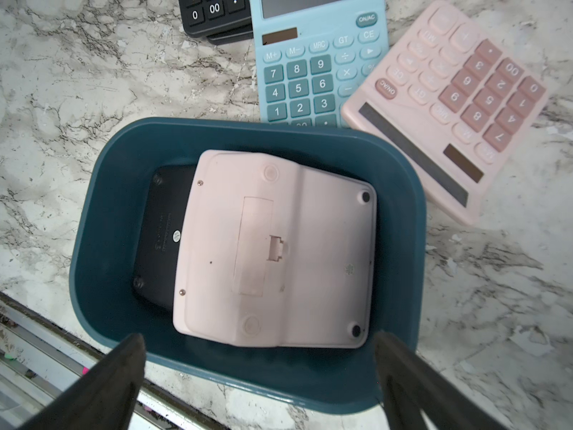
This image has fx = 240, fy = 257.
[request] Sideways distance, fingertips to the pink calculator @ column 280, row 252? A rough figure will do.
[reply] right: 16 millimeters
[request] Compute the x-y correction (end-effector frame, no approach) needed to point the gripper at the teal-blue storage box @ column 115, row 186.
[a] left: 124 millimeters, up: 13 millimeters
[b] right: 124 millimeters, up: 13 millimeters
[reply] [a] left: 124 millimeters, up: 13 millimeters
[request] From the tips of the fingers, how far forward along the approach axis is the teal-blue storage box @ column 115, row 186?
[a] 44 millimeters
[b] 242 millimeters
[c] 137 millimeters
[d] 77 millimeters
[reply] [c] 137 millimeters
